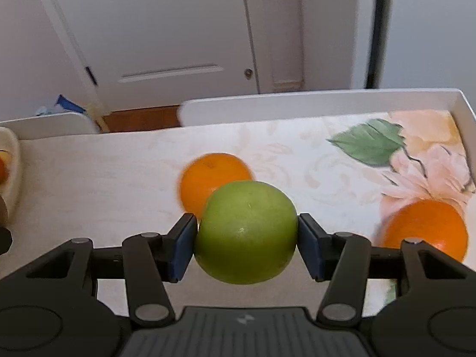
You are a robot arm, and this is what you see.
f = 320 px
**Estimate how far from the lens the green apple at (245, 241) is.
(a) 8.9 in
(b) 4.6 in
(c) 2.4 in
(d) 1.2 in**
b

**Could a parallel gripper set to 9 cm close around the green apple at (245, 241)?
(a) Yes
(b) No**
a

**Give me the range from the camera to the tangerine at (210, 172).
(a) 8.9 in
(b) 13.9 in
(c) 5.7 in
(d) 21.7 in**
a

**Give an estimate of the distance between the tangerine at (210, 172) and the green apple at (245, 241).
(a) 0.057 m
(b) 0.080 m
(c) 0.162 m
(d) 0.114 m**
d

